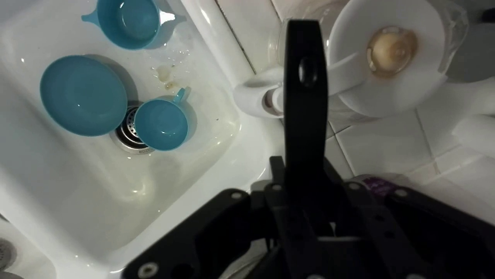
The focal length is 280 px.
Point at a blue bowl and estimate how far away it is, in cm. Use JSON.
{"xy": [81, 86], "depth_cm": 52.5}
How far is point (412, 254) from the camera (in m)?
0.08
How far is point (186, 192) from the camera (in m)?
0.54
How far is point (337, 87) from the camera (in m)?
0.22
